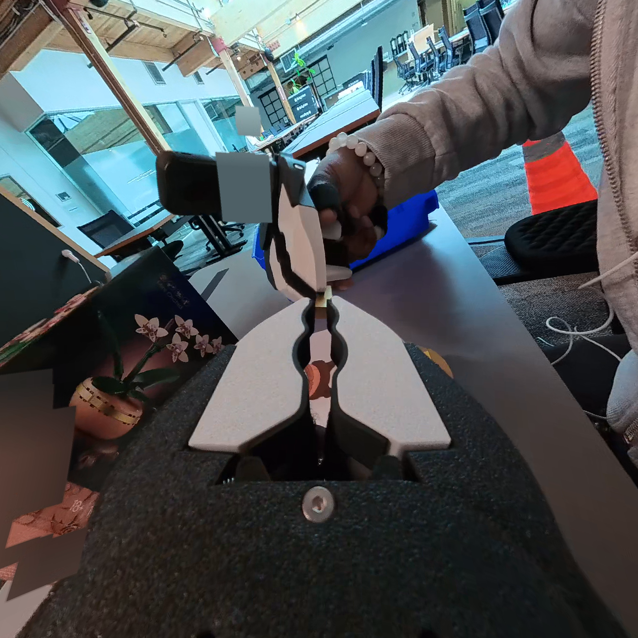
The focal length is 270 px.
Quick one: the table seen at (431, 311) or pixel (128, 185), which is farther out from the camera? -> Pixel (128, 185) is farther.
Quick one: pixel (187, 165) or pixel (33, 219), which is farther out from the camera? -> Pixel (33, 219) is farther.
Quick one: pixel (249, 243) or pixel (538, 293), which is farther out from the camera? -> Pixel (249, 243) is farther.
